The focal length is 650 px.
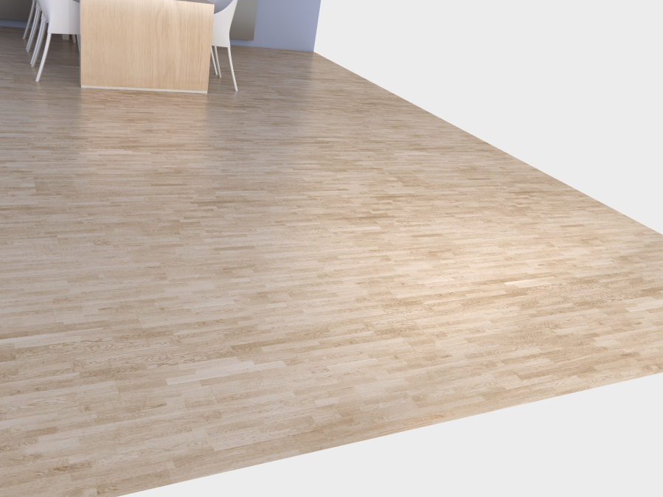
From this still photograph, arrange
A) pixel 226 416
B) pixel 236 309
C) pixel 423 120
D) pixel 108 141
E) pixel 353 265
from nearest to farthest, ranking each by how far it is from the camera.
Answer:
pixel 226 416 → pixel 236 309 → pixel 353 265 → pixel 108 141 → pixel 423 120

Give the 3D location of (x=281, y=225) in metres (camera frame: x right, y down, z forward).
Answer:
(-0.25, -0.12, 3.31)

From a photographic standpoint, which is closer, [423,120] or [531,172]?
[531,172]

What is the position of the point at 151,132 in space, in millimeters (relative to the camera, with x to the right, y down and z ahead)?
(-1192, -770, 4320)

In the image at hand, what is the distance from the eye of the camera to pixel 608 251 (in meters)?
3.70

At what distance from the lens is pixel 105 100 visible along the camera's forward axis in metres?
4.81

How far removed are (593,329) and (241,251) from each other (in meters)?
1.59

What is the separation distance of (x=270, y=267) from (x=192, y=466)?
122cm

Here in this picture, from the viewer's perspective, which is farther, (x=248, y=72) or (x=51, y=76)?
(x=248, y=72)

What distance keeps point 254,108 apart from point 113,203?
7.50ft

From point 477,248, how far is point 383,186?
86 cm

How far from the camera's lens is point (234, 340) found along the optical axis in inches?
92.6

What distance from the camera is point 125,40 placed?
197 inches

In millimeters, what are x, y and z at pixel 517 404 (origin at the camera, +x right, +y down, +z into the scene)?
(645, 541, 2280)

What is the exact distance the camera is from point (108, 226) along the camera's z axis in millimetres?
3003

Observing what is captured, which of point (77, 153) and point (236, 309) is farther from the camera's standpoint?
point (77, 153)

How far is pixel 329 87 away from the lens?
6.47 m

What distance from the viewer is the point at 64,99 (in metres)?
4.68

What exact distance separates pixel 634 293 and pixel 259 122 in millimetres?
2914

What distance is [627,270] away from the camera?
11.5 ft

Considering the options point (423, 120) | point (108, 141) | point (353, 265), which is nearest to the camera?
point (353, 265)

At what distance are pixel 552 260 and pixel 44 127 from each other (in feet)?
10.3

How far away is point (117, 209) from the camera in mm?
3173
